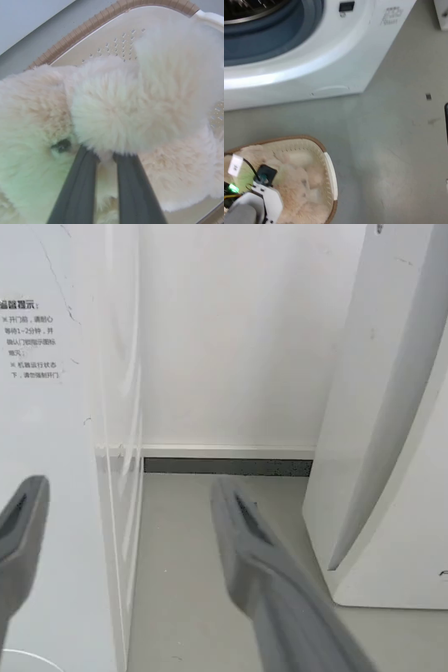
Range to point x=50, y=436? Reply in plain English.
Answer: About 257 mm.
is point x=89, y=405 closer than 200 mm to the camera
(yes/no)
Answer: no
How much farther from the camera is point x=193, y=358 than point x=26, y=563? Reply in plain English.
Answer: by 712 mm
